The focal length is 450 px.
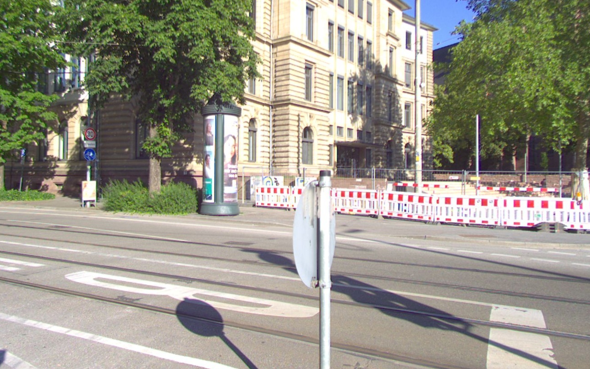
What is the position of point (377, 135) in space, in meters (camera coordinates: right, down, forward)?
(7.83, -4.64, 44.62)

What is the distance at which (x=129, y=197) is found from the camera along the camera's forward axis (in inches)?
752

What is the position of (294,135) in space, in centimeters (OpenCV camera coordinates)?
(-13, -346, 3297)

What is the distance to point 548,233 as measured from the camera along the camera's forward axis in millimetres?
15049

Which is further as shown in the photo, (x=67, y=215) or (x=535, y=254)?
(x=67, y=215)

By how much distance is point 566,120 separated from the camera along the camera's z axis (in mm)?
28922

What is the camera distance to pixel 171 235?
11.9m

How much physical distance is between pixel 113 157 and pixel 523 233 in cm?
2253

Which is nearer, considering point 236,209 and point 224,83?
point 224,83

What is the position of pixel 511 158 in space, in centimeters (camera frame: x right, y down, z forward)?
(3183, -382, 7130)

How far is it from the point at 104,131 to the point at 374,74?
26837 mm

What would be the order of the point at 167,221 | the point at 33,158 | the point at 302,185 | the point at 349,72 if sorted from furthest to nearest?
1. the point at 349,72
2. the point at 33,158
3. the point at 302,185
4. the point at 167,221

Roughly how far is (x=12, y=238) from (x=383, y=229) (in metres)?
10.6

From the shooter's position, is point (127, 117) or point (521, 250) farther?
point (127, 117)

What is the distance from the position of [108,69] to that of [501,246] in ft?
44.0

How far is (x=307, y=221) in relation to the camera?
57.8 ft

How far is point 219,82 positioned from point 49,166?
20087mm

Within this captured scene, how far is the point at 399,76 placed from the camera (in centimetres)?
4868

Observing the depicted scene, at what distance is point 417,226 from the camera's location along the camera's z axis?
55.5 ft

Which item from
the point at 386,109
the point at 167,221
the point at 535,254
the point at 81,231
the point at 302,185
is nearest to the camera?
the point at 535,254

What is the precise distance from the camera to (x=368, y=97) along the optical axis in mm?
44967

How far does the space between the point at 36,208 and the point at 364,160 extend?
2946 centimetres

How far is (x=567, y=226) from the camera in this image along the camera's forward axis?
16.0m
